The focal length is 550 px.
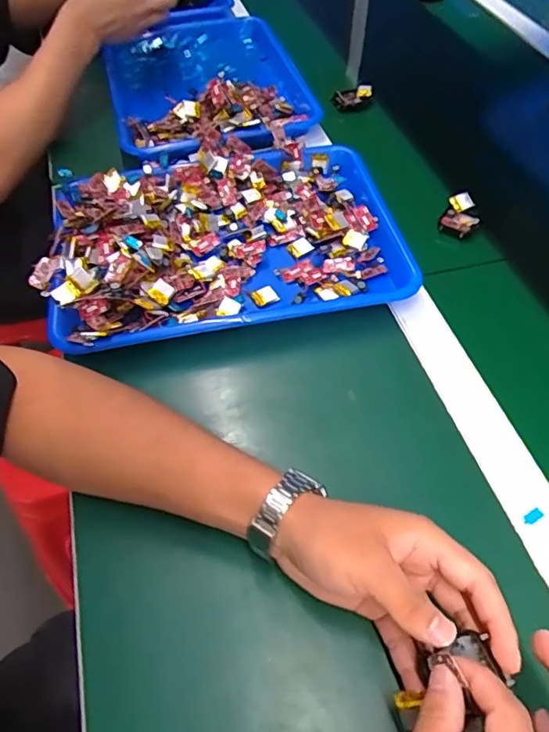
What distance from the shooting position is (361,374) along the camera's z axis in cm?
46.4

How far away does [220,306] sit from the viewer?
19.34 inches

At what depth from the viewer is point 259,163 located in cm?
58.9

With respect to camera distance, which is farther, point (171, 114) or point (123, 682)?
point (171, 114)

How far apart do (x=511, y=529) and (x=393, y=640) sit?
0.401ft

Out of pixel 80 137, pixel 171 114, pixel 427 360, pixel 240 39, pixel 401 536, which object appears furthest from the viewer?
pixel 240 39

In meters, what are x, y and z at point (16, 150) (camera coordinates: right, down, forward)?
(-0.305, -0.254, 0.644)

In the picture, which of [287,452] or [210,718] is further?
[287,452]

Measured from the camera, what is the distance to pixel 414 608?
0.949 feet

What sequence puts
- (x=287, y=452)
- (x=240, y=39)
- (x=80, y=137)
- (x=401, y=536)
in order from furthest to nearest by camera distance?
1. (x=240, y=39)
2. (x=80, y=137)
3. (x=287, y=452)
4. (x=401, y=536)

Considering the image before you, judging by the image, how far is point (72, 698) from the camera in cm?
47.0

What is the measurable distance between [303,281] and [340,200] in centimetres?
11.7

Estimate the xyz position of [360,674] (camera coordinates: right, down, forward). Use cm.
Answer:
(5.1, 18.5, 32.7)

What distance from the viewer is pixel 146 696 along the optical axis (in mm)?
328

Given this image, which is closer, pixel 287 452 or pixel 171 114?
pixel 287 452

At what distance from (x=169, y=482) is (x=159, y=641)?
99 mm

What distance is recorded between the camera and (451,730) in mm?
255

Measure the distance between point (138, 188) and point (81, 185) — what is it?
60 mm

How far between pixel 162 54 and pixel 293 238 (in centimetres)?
50.2

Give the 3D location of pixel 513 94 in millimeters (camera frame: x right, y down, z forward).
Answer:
(351, -399, 801)

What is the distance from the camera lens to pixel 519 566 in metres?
0.367

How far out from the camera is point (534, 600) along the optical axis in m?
0.353

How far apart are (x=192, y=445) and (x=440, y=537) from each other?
0.530 feet
